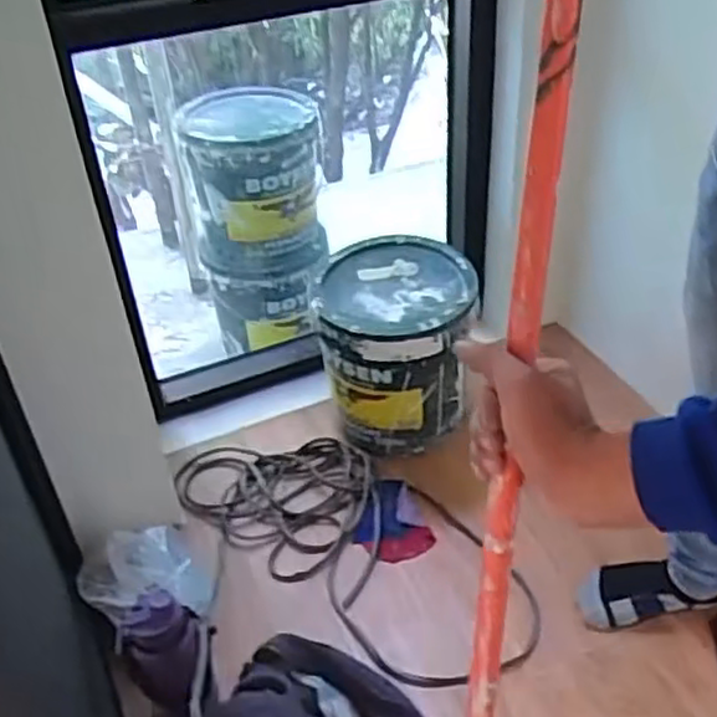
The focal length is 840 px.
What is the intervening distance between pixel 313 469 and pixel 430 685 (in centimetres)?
51.7

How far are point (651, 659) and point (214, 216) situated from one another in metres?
1.344

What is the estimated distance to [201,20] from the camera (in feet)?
4.762

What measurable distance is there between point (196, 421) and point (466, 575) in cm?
66.8

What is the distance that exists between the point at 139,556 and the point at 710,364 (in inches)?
35.73

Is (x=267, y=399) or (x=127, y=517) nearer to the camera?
(x=127, y=517)

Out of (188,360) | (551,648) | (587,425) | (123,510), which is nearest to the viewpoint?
(587,425)

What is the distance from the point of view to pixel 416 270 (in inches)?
65.06

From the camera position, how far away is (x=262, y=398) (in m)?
1.871

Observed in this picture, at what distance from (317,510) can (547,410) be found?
1.173 metres

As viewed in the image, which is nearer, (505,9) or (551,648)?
(551,648)

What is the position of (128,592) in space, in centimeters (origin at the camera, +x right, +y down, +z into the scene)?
(-35.5, 36.0, 133.1)

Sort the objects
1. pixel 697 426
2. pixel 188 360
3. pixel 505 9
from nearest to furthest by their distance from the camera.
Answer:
1. pixel 697 426
2. pixel 505 9
3. pixel 188 360

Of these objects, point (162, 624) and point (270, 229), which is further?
point (270, 229)

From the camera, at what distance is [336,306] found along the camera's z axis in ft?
5.151

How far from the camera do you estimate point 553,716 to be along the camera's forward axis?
1.256m

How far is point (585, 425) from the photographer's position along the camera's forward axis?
1.585ft

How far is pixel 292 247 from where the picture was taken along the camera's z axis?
6.716 feet

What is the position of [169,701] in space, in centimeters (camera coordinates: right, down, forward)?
(-26.7, 48.6, 122.3)

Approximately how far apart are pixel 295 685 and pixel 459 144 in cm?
141.3

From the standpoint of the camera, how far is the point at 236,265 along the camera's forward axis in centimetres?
202.8

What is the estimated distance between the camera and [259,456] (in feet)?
5.718

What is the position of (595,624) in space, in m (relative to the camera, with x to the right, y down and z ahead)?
(0.382, 0.428, 1.351)
